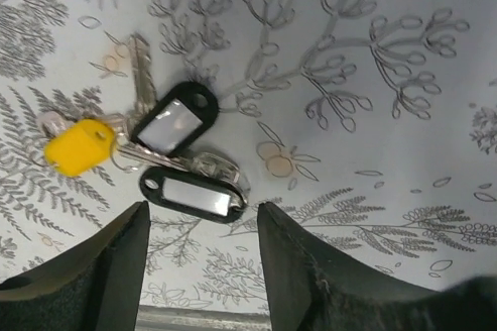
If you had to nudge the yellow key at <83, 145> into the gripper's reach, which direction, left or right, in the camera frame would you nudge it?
right
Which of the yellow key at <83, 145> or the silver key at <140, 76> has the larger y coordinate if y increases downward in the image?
the yellow key
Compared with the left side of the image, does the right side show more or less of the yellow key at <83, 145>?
less
